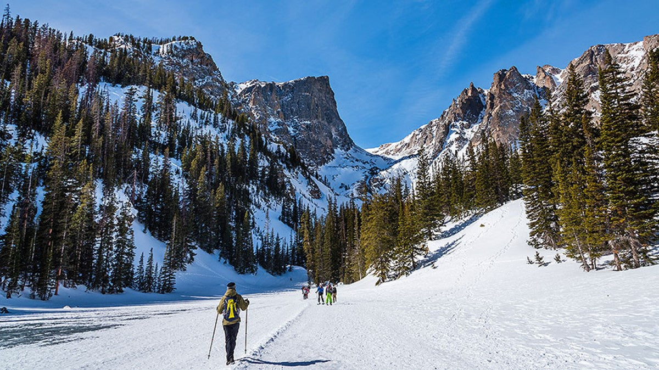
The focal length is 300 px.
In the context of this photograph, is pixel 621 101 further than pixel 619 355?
Yes

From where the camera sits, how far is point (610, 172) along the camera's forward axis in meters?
22.1

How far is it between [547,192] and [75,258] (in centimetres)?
6055

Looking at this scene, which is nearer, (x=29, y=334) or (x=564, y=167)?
(x=29, y=334)

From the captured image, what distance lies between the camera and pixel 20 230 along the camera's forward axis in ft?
123

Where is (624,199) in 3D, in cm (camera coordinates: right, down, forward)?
(2087, 103, 2128)

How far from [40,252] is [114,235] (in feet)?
76.0

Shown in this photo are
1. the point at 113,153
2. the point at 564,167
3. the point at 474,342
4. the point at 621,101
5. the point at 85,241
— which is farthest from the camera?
the point at 113,153

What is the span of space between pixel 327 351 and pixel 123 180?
86.2m

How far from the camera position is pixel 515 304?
59.6 feet

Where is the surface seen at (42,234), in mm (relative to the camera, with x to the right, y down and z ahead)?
(-35617, 6089, 37219)

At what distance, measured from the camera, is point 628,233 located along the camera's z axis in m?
21.2

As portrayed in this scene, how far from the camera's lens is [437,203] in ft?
201

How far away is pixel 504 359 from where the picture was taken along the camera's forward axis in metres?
7.93

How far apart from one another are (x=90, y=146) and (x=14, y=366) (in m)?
84.7

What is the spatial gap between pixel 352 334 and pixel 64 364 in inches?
363

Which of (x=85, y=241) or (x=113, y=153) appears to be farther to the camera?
(x=113, y=153)

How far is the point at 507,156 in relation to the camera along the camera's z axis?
222ft

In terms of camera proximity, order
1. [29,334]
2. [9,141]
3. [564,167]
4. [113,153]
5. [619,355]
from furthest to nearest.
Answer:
[113,153], [9,141], [564,167], [29,334], [619,355]

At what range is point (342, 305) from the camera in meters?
26.5

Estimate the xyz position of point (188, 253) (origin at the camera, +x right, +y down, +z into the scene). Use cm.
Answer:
(-3420, 1673, 7294)

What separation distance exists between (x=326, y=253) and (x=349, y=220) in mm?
11717

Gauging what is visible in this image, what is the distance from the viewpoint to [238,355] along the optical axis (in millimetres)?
9344
